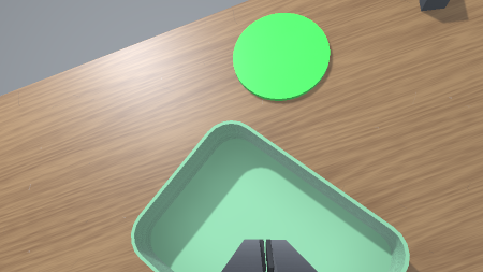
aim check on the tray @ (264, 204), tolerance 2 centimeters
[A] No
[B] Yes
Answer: [A]
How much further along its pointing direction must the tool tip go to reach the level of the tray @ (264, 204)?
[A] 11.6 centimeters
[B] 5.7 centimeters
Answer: [A]
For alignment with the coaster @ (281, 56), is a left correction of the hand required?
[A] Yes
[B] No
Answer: [B]
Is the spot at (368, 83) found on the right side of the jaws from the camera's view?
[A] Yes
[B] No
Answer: [A]
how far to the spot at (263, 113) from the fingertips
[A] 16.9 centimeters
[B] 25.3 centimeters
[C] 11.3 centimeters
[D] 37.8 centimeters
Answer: [A]
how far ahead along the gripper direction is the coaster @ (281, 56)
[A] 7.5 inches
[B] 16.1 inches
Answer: [A]
